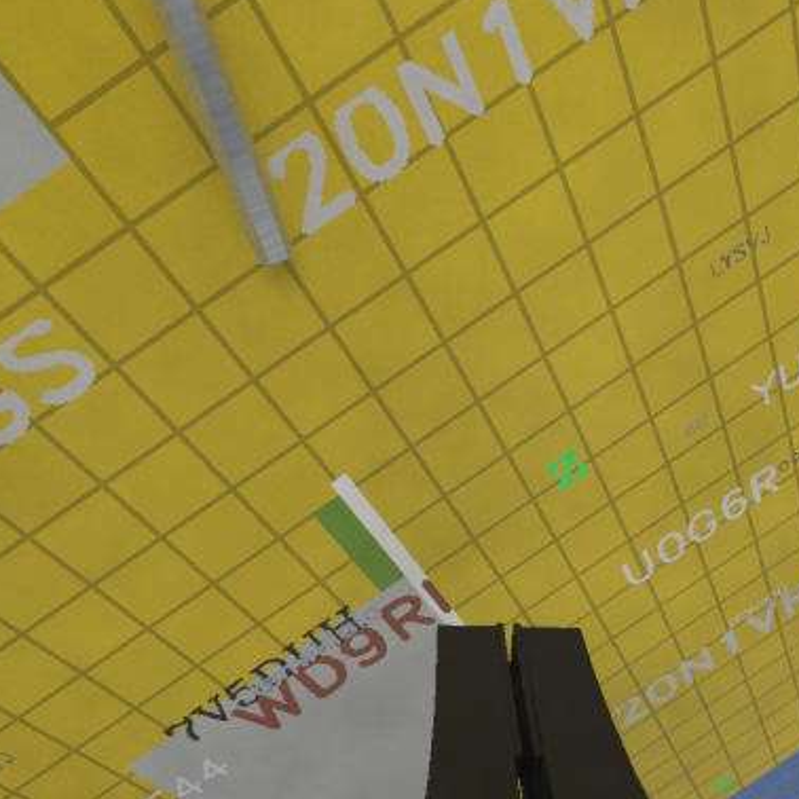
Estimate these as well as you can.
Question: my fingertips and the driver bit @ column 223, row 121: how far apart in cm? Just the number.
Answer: 10.4

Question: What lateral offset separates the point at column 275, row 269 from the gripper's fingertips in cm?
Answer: 4.0 to the left

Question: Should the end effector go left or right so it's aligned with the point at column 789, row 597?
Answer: right

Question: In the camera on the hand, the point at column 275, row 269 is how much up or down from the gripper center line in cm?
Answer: 2.7 up

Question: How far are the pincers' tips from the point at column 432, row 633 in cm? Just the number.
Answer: 15.3

